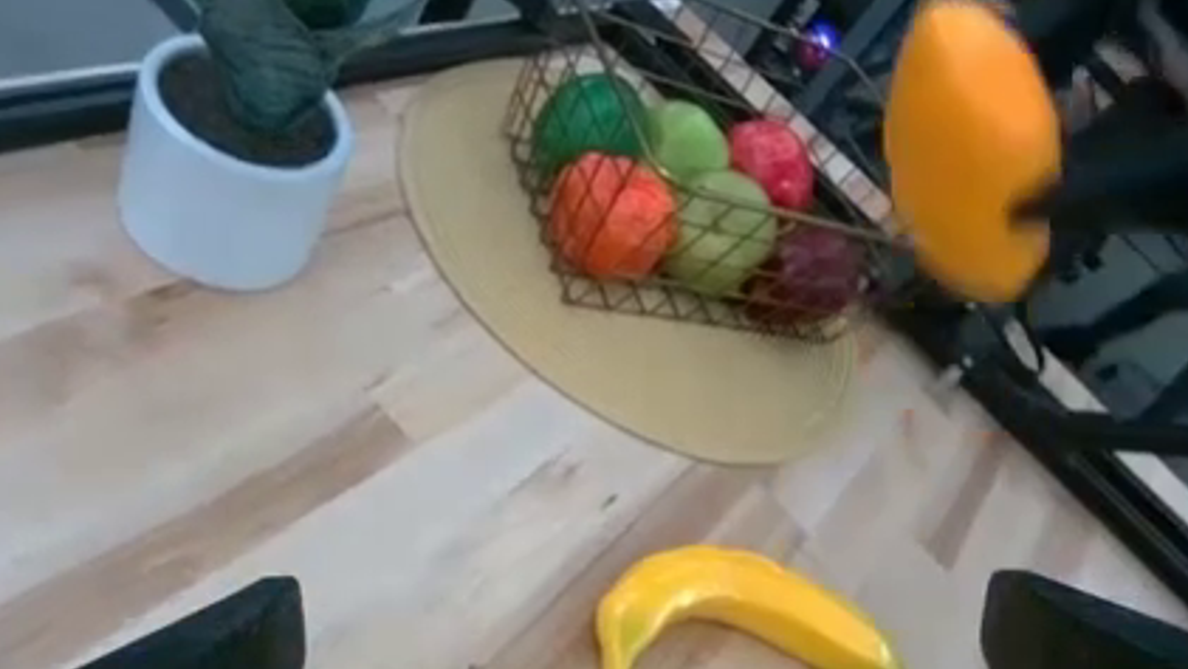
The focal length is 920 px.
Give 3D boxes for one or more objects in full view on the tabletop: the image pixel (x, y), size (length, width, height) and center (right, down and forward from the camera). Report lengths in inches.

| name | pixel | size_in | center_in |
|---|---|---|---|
| white plant pot | [215, 218] | [3.6, 2.0, 2.6] | [-6.8, -2.4, 17.0] |

